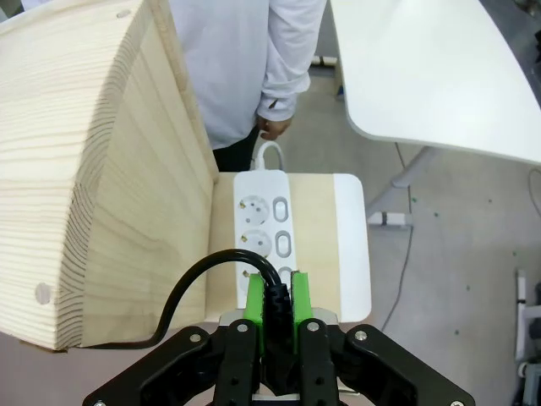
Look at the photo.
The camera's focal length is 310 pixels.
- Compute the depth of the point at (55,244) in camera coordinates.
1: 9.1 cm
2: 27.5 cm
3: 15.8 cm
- 1: 9.1 cm
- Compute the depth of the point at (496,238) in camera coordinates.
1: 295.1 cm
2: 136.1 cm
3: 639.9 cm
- 2: 136.1 cm
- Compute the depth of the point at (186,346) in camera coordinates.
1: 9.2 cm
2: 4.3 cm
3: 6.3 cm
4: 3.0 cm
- 1: 9.2 cm
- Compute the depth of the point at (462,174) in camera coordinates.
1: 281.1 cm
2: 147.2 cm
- 2: 147.2 cm
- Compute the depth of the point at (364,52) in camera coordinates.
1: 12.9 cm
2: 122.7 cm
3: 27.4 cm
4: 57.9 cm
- 4: 57.9 cm
